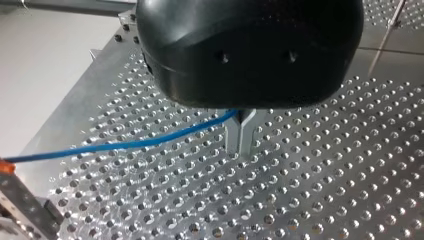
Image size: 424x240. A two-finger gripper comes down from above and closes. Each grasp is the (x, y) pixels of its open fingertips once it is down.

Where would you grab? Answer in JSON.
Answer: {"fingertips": [[168, 121], [173, 159]]}

